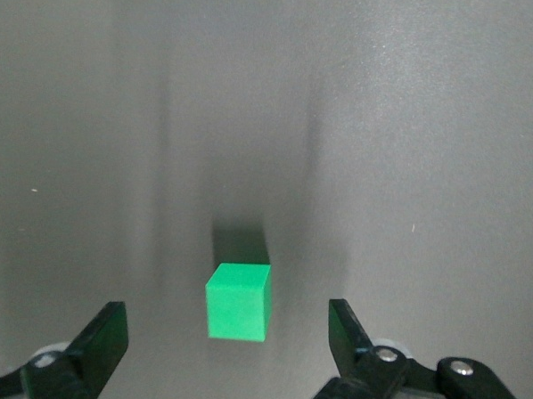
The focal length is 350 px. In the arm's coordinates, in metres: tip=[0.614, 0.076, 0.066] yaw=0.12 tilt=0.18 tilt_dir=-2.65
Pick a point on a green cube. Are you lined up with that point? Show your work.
Green cube: at (240, 302)
Where the gripper would land: (242, 292)
Offset right in the picture ≈ -0.002 m
Offset up in the picture ≈ -0.006 m
Picture right, in the arm's axes = (cos(yaw), sin(yaw)) = (cos(0.12), sin(0.12)) = (0.993, 0.120)
Picture up, in the arm's axes = (-sin(yaw), cos(yaw)) = (-0.120, 0.993)
Move = offset right × picture right + offset up × picture up = -0.002 × (0.993, 0.120) + (-0.006) × (-0.120, 0.993) = (-0.001, -0.006) m
New position = tip + move = (0.614, 0.076) + (-0.001, -0.006) = (0.613, 0.070) m
Length of the move = √((-0.001)² + (-0.006)²) = 0.006 m
Lined up (within 0.02 m)? 0.006 < 0.02, so yes
